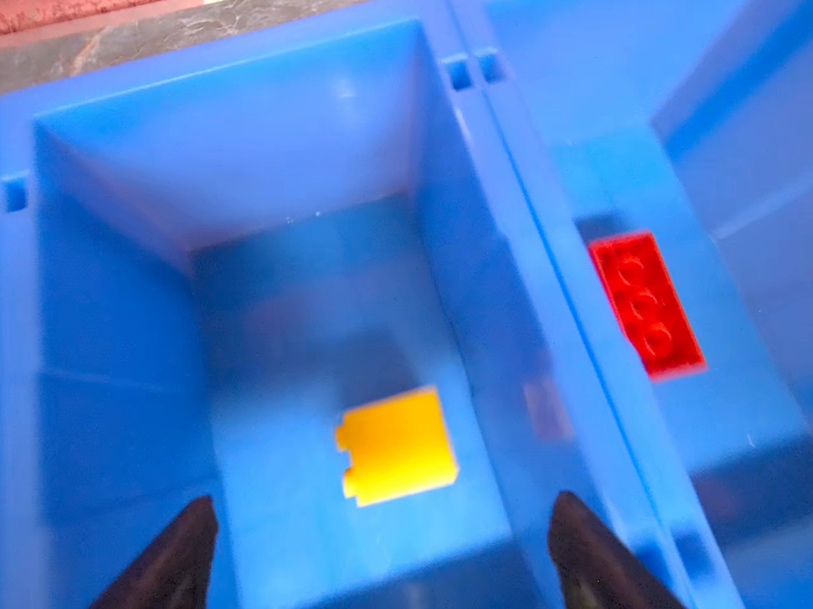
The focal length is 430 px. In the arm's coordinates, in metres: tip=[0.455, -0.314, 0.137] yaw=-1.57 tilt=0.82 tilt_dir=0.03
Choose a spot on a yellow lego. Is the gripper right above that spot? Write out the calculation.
Yellow lego: at (397, 453)
Spot straight below the gripper: (384, 483)
Offset right in the image ≈ 0.006 m
Offset up in the image ≈ 0.011 m
Image right, in the arm's axes = (cos(yaw), sin(yaw)) = (cos(-1.57), sin(-1.57)) = (0.001, -1.000)
Image up, in the arm's axes = (-sin(yaw), cos(yaw)) = (1.000, 0.001)
Move = offset right * image right + offset up * image up = 0.006 * (0.001, -1.000) + 0.011 * (1.000, 0.001) = (0.011, -0.006) m
Target = tip + move = (0.455, -0.314) + (0.011, -0.006) = (0.466, -0.320) m
Distance to move = sqrt(0.011^2 + (-0.006)^2) = 0.013 m
Lined up (within 0.02 m)? 0.013 < 0.02, so yes
